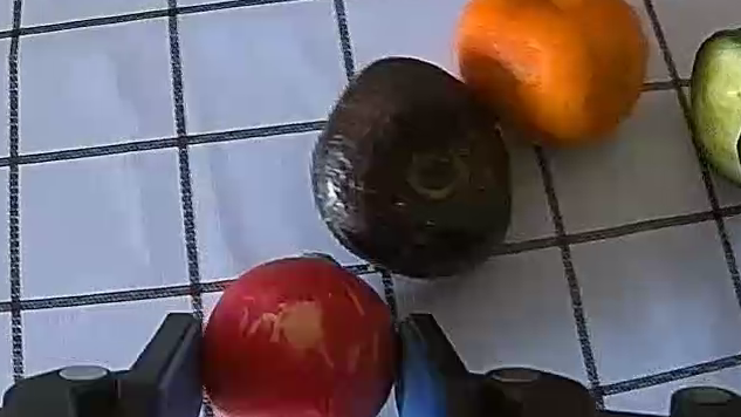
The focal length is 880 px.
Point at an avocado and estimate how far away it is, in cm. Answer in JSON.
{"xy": [410, 168], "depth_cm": 16.9}
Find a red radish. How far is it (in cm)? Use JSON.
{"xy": [299, 342], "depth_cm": 14.1}
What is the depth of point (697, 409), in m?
0.09
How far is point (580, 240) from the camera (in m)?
0.19
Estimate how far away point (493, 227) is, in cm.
17.5
